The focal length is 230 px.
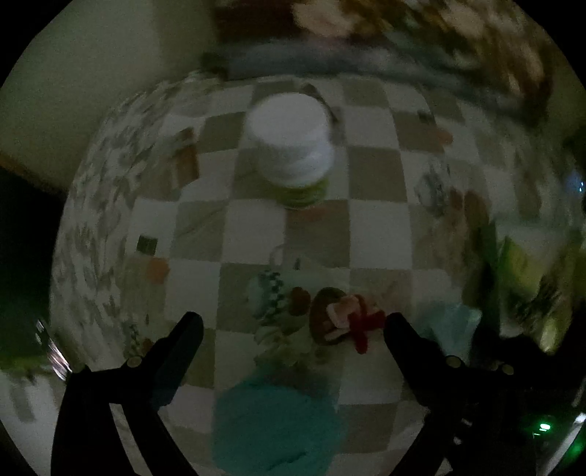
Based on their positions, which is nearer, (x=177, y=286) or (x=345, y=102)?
(x=177, y=286)

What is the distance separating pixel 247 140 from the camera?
23.6 cm

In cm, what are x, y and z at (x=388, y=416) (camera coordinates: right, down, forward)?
(9.5, 16.2, 16.1)

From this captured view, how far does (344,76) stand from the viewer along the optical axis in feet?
0.79

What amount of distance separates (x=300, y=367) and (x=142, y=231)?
223mm

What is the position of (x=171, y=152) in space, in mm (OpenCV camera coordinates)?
(-153, -126, 238)

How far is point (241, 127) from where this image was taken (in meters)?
0.24

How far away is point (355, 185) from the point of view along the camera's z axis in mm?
209

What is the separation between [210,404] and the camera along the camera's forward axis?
182mm

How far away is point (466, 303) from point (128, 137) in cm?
54.2

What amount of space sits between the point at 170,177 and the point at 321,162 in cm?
19.3

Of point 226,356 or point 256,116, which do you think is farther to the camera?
point 226,356

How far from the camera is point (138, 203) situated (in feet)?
0.71

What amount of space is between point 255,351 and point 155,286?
0.415 feet

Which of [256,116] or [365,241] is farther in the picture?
[365,241]

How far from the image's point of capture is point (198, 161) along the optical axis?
23.8 centimetres

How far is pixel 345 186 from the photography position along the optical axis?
210 millimetres

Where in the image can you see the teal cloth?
[271,424]
